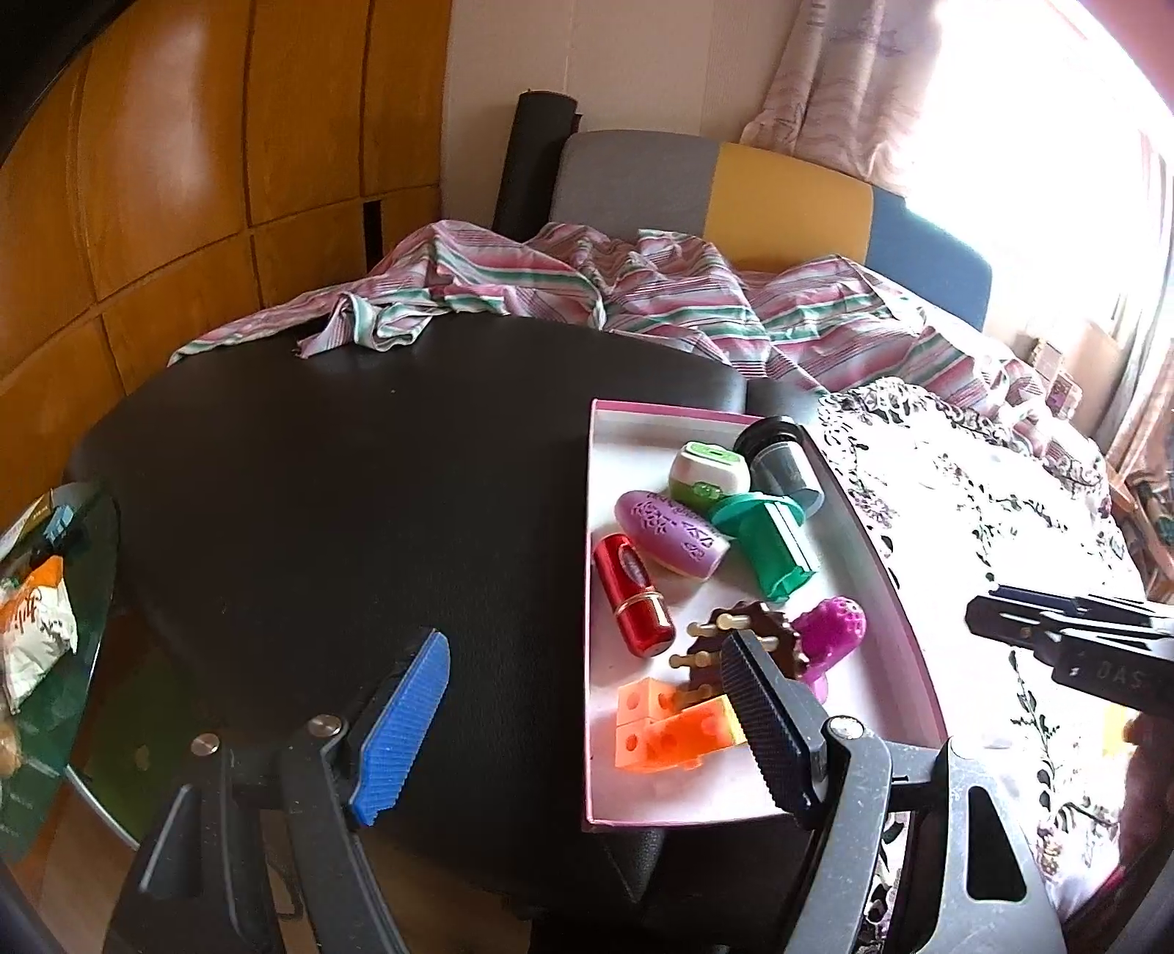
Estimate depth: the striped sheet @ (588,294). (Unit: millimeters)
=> 596 mm
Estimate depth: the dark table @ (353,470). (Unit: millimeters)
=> 327 mm
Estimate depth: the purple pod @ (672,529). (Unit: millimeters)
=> 256 mm
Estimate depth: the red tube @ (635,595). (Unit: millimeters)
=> 225 mm
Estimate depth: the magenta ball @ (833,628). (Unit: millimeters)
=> 186 mm
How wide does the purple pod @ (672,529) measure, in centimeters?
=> 3.8 cm
